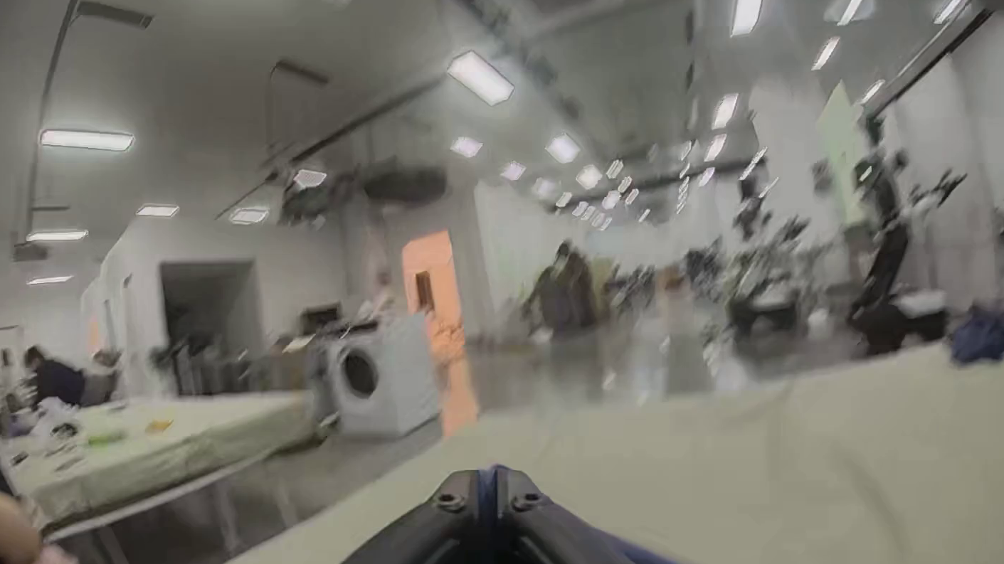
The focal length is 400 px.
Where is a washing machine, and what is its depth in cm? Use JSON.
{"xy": [384, 385], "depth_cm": 269.1}
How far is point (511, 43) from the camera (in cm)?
434.5
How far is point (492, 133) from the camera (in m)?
8.487
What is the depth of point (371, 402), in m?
2.735
